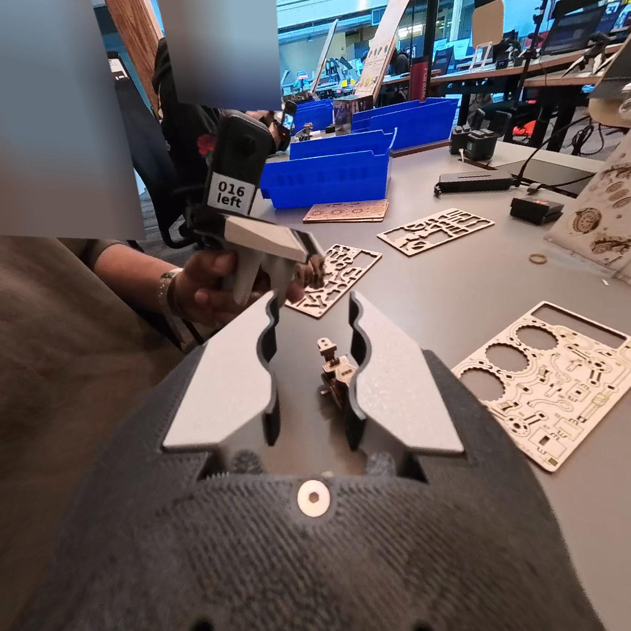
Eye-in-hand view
The depth of the partly built wooden model near (333, 370) is 23.0 centimeters.
Taking depth into account, the partly built wooden model near (333, 370) and pixel (168, 187) are 128.1 centimeters apart.
Of the two, pixel (474, 543) and pixel (363, 115), the farther is pixel (363, 115).
Looking through the camera, pixel (168, 187) is about 115.1 centimeters away.
Relative to the camera, pixel (402, 32) sits at a depth of 456.1 centimeters.
The estimated depth of pixel (320, 619) from the camera is 3.7 centimeters.
Pixel (521, 29) is at a depth of 431.5 centimeters.
Pixel (474, 543) and pixel (521, 29) sit about 717.3 centimeters from each other.
